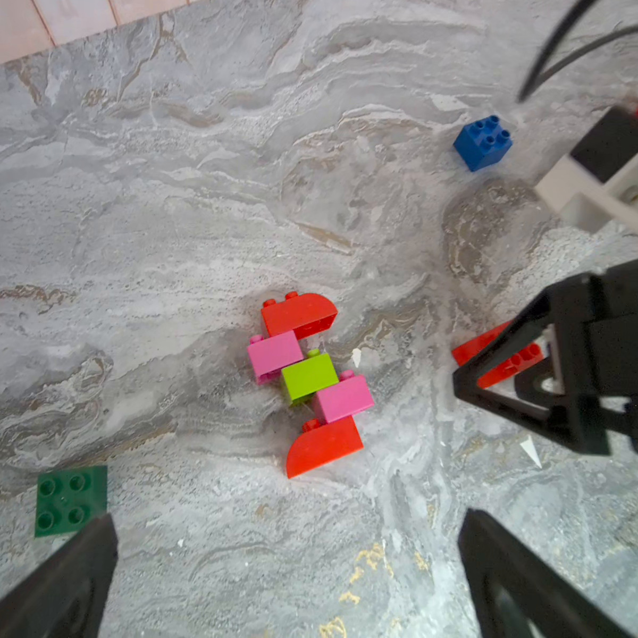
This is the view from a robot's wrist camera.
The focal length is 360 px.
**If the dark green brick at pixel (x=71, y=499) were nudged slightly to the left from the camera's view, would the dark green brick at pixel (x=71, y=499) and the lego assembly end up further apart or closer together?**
Further apart

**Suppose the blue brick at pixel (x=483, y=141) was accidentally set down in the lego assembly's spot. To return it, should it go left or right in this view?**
Right

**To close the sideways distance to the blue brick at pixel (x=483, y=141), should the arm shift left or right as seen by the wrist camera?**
Right

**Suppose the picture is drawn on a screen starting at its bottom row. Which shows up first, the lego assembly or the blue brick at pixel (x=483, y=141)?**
The lego assembly

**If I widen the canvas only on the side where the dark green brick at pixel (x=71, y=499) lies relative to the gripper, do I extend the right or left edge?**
Left

